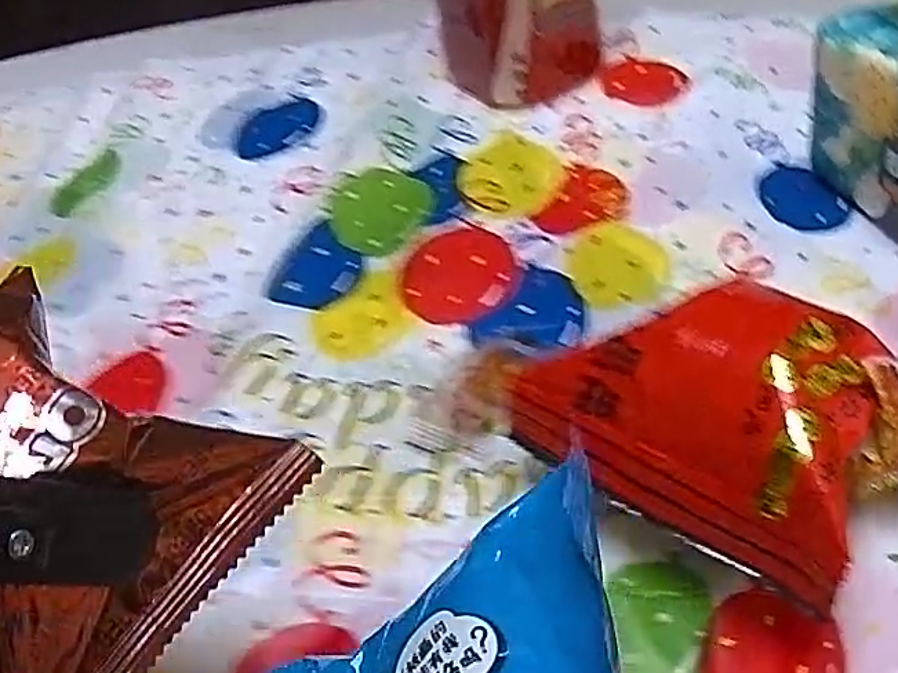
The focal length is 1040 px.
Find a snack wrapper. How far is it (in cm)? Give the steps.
Pixel: (749, 407)
Edge pixels: (674, 527), (798, 299)
Size in pixels = sqrt((798 - 674)**2 + (527 - 299)**2) = 260 px
Physical size ~ 6.5 cm
Depth = focal length * physical size / size in pixels = 1040 * 6.5 / 260 = 26.0 cm
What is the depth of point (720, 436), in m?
0.24
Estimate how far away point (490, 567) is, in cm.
12.6
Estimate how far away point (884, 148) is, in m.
0.33
